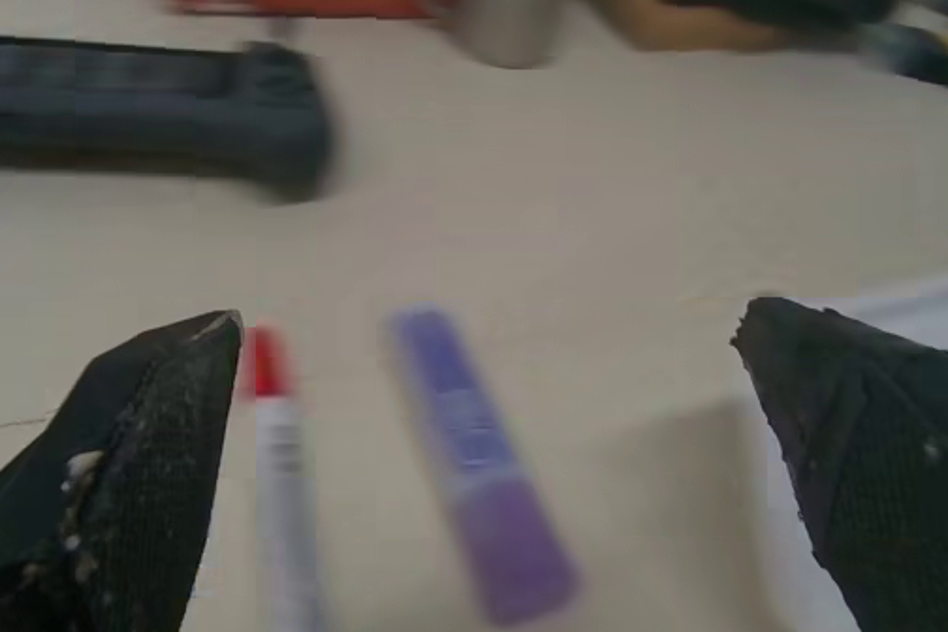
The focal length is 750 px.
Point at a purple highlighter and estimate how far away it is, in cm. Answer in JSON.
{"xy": [525, 578], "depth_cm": 21.0}
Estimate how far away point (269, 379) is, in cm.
25.0
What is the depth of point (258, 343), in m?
0.26
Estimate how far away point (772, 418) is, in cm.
9.5
